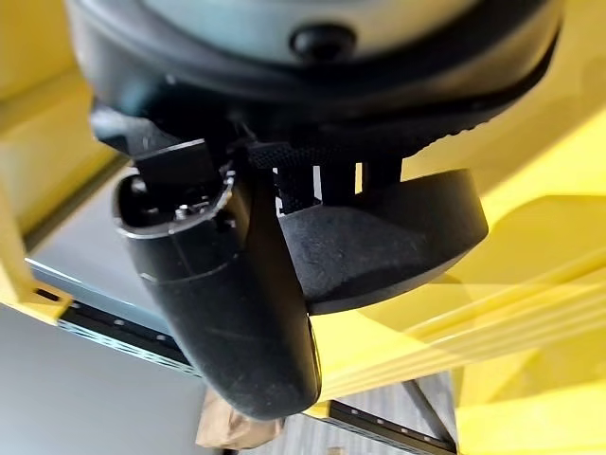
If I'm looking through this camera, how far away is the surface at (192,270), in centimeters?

6.4 centimeters

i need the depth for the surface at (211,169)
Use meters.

0.065 meters

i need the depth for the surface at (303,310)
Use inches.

3.4 inches

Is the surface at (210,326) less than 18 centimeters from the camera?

yes

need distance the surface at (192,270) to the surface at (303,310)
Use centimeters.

3.7 centimeters

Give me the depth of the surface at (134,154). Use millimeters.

63 millimeters

